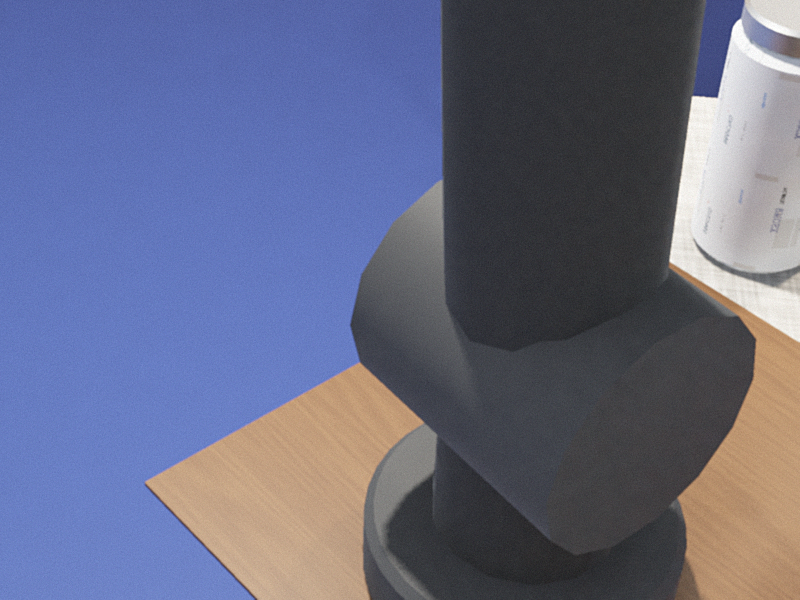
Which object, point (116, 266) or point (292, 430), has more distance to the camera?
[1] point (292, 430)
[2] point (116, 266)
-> [2] point (116, 266)
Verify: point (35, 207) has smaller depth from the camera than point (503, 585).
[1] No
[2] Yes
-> [1] No
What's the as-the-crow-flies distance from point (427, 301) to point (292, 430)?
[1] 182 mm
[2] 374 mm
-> [1] 182 mm
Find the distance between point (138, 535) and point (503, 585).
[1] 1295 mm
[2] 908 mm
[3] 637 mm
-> [2] 908 mm
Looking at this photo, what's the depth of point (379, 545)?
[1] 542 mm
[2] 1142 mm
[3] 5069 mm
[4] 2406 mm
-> [1] 542 mm
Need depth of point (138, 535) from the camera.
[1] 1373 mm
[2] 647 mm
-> [1] 1373 mm
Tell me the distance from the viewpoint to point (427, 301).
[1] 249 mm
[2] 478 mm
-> [2] 478 mm
